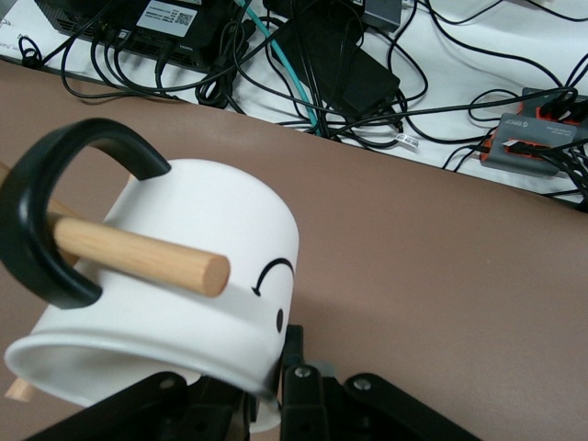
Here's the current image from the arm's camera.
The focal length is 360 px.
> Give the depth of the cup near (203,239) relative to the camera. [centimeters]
Roughly 12.6 centimeters.
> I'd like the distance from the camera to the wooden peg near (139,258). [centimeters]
Roughly 9.7 centimeters.
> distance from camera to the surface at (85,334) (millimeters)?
Roughly 100 millimeters.
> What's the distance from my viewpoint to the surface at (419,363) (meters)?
Roughly 0.387 meters.
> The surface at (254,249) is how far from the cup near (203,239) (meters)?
Roughly 0.020 meters.
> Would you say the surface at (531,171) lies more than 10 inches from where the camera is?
Yes.
